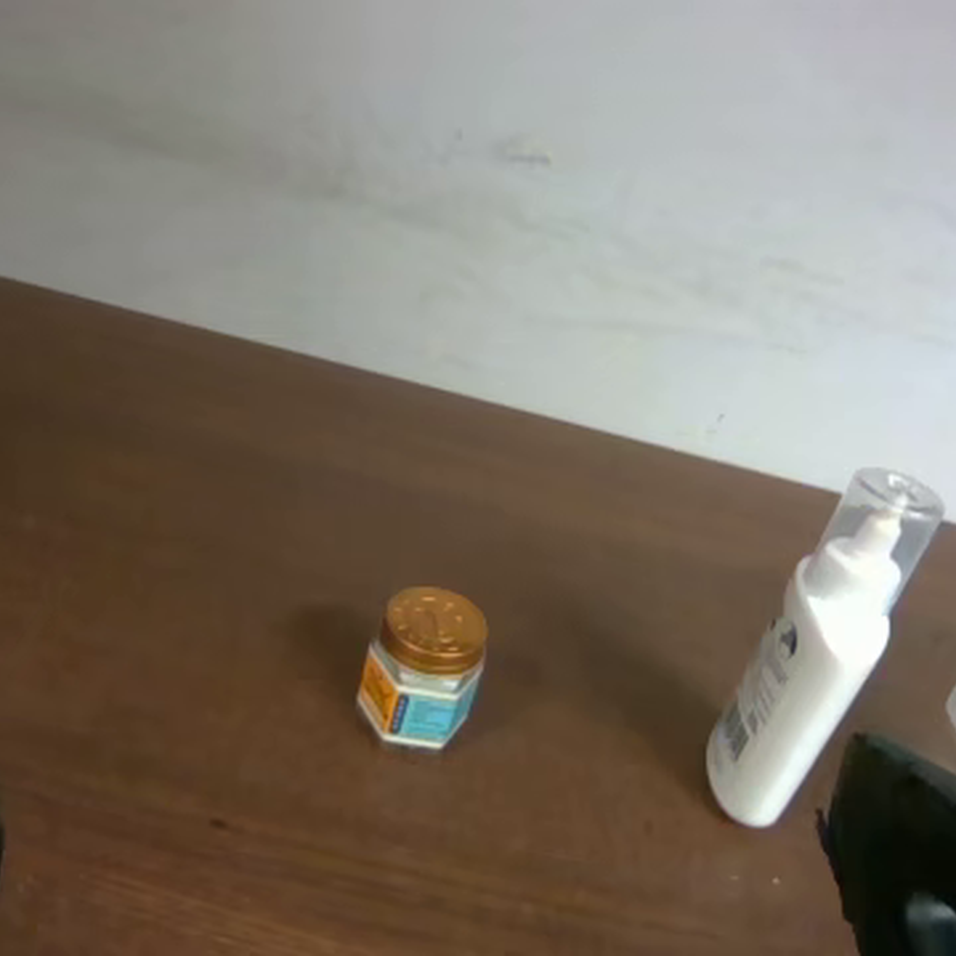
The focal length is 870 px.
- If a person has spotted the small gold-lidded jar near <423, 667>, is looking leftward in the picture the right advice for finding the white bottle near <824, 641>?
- no
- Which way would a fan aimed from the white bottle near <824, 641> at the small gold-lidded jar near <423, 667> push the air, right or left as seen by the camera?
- left
